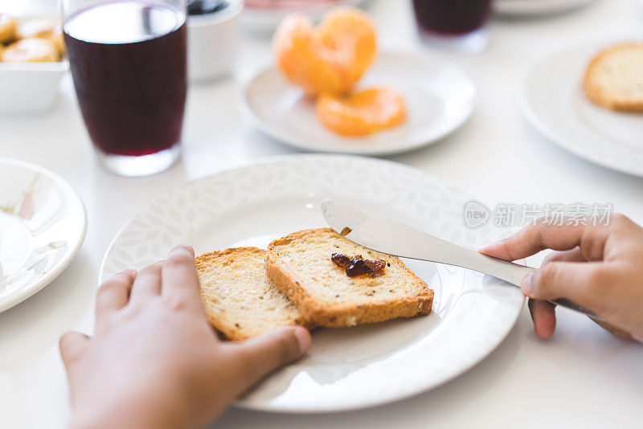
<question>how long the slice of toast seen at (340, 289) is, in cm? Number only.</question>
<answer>9.3</answer>
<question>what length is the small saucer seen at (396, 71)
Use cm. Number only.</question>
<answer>17.5</answer>
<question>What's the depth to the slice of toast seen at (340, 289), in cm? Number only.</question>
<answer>53.3</answer>
